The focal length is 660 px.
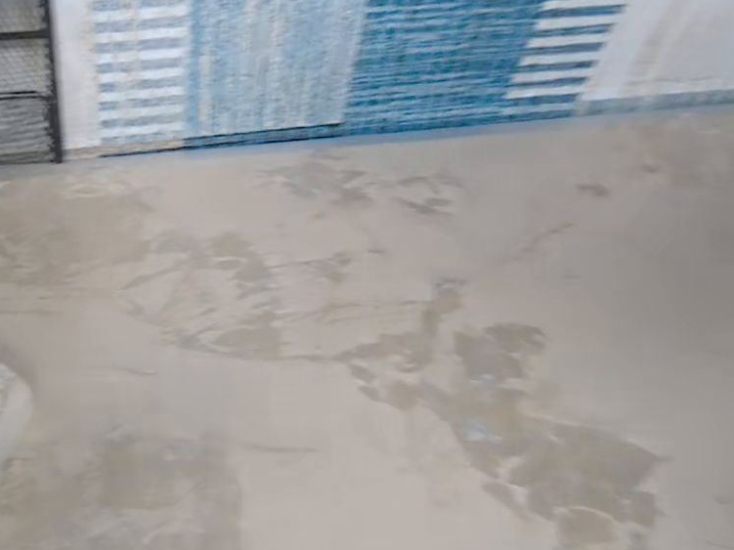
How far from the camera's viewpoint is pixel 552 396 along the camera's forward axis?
0.420m

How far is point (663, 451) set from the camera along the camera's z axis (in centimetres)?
41.4

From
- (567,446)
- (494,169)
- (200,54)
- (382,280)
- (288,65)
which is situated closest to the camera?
(567,446)

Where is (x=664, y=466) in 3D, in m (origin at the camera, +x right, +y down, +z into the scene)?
(0.151, 0.099, 0.407)

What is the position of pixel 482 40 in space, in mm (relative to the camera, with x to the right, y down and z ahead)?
(77, -165, 575)

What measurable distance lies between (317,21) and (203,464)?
1.043 feet

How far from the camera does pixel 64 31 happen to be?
0.430 meters

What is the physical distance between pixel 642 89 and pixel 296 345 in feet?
1.378

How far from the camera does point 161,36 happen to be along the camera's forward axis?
462 mm

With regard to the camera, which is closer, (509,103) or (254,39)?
(254,39)

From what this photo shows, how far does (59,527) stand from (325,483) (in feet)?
0.455

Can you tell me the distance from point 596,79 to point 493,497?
39.7 cm

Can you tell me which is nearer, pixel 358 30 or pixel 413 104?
pixel 358 30

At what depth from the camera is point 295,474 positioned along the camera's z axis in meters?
0.342

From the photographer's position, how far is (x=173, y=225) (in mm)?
440

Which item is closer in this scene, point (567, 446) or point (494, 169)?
point (567, 446)

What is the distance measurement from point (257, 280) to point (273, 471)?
0.422ft

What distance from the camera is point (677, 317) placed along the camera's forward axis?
19.20 inches

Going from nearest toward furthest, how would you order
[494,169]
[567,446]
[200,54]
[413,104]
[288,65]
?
[567,446]
[200,54]
[288,65]
[494,169]
[413,104]

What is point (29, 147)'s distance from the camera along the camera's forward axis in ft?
1.503

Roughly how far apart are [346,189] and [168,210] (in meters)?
0.132

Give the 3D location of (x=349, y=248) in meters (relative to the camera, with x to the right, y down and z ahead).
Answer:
(-0.016, -0.016, 0.464)

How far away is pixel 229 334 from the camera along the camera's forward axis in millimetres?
391
